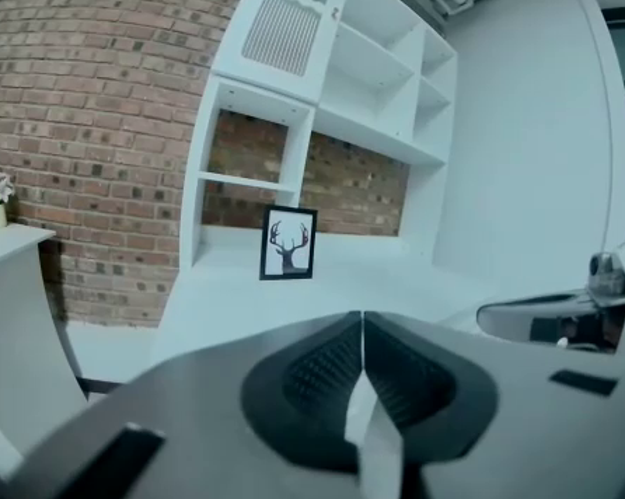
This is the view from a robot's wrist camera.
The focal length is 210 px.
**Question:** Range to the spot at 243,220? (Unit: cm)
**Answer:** 86.0 cm

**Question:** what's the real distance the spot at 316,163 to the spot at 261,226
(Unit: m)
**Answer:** 0.362 m

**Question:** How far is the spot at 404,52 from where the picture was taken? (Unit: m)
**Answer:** 0.631 m

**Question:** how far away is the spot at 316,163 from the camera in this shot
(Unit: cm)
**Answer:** 89.5 cm

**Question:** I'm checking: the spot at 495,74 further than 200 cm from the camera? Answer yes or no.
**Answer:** no

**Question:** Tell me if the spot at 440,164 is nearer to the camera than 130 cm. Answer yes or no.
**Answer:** yes

